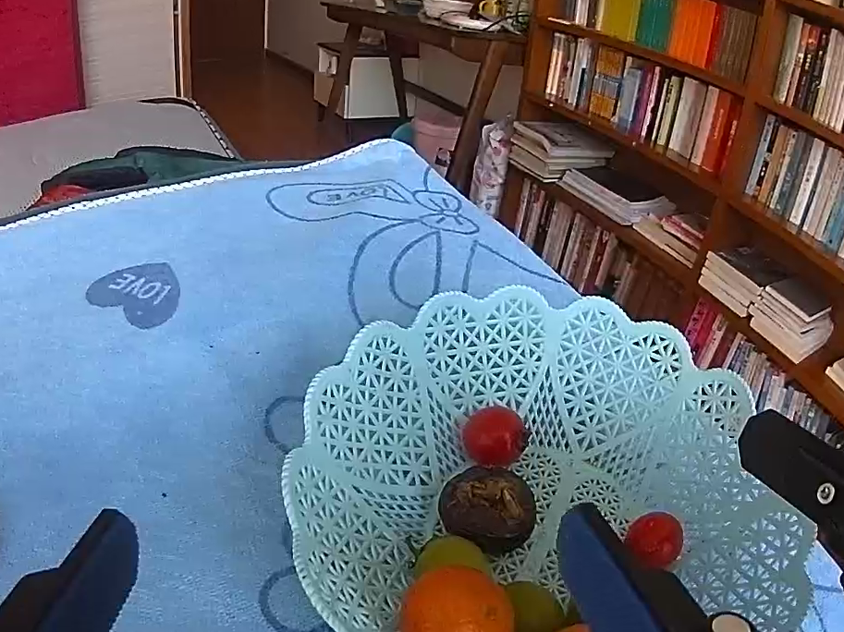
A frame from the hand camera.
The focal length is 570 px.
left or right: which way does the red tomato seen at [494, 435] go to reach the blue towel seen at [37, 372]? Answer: left
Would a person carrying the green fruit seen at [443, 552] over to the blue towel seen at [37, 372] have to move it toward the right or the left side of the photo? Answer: left
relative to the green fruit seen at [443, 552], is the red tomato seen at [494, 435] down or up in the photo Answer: up
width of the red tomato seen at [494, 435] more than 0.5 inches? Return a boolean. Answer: true
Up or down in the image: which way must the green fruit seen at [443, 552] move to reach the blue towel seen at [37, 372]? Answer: up
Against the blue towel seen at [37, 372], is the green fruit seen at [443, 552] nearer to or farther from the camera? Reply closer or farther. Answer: closer
